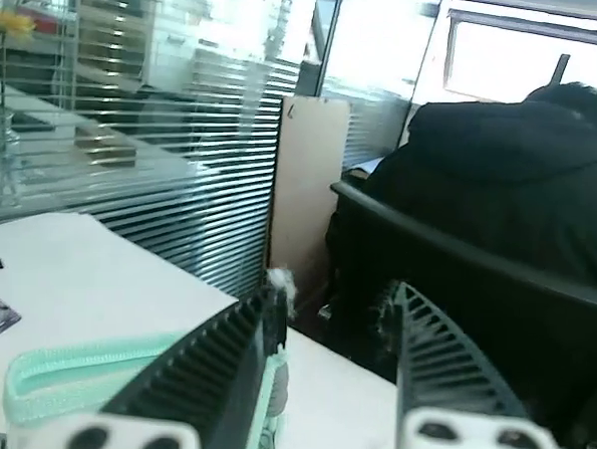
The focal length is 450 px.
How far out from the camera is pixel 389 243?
65.8 centimetres

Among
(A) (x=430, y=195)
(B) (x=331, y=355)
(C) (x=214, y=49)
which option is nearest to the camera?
(B) (x=331, y=355)

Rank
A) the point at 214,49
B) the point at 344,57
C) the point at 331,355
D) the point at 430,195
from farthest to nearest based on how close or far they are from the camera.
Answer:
1. the point at 344,57
2. the point at 214,49
3. the point at 430,195
4. the point at 331,355

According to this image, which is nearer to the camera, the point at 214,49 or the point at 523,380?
the point at 523,380

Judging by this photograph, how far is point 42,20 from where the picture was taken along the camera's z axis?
0.684 metres

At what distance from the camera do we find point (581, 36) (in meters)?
1.695

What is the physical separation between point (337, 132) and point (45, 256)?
95.5cm

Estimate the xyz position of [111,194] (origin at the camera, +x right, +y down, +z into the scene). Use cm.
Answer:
(-36.8, -6.0, 90.8)

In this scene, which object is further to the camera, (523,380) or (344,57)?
(344,57)

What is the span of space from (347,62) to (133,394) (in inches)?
58.58

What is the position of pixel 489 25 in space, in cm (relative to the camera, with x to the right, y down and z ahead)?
(79.2, -82.5, 185.6)

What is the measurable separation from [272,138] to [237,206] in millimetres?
217

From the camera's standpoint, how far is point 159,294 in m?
0.633

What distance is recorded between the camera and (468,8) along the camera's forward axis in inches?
73.63

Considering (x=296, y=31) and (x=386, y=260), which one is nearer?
(x=386, y=260)

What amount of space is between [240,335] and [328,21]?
1335 mm

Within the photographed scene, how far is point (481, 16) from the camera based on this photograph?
6.075ft

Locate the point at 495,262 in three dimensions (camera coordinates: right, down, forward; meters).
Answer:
(0.245, 0.048, 0.558)

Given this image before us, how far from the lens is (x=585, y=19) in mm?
1665

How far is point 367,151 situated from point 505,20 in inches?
30.38

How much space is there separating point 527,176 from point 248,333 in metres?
0.688

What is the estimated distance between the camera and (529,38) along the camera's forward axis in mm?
1811

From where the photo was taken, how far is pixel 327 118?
4.382 feet
